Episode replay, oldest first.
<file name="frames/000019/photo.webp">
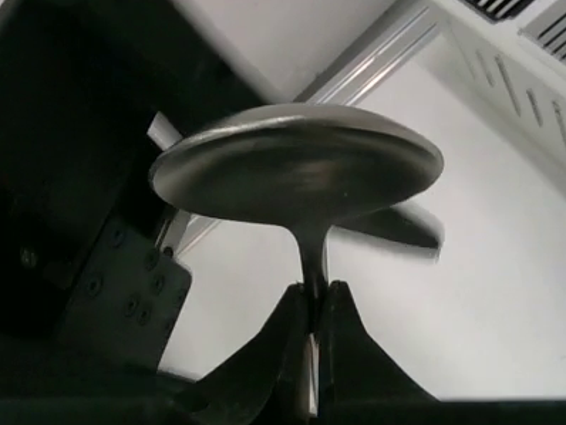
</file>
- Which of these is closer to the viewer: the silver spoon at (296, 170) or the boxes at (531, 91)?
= silver spoon
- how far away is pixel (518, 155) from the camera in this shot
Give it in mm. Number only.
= 479
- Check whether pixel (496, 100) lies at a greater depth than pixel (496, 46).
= yes
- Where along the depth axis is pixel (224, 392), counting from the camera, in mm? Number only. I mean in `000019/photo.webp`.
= 79
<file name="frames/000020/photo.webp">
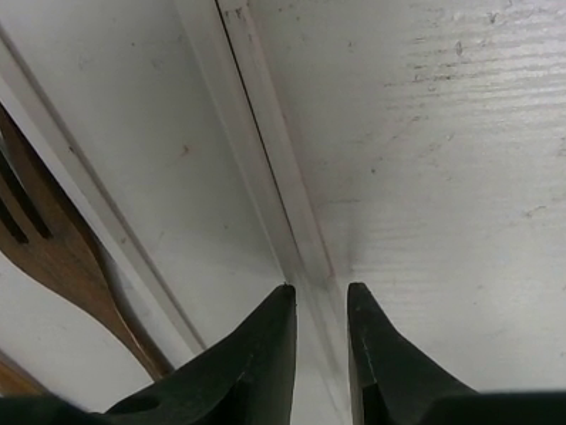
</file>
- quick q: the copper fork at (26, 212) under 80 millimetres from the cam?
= no
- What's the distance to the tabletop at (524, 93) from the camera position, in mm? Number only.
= 116
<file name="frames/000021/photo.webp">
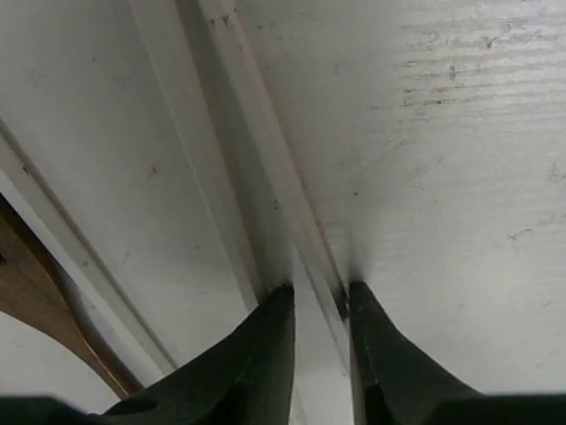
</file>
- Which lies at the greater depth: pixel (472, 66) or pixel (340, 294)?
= pixel (340, 294)
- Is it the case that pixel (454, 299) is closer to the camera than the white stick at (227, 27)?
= no
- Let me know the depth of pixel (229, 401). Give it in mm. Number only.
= 74
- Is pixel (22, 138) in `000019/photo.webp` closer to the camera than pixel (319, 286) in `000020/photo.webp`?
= yes
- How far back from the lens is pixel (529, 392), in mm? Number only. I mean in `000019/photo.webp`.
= 392
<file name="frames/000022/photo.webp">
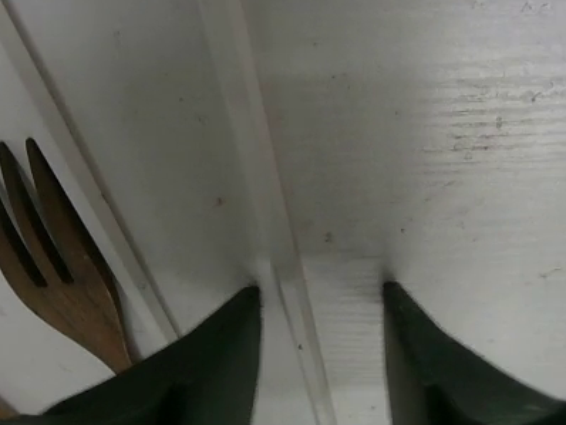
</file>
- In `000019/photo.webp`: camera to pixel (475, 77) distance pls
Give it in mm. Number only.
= 489
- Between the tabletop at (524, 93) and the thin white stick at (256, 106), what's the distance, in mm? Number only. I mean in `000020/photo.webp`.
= 58
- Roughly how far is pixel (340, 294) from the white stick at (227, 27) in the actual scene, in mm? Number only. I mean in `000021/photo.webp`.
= 76
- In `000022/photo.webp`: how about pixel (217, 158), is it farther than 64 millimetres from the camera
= yes
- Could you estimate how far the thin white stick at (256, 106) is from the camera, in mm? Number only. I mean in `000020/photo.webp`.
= 125
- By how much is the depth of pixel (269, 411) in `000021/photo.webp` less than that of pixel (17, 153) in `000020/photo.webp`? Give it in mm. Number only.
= 45
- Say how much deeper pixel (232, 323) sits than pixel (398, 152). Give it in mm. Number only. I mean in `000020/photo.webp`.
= 45
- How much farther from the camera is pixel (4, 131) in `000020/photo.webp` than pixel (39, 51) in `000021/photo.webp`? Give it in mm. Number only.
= 27
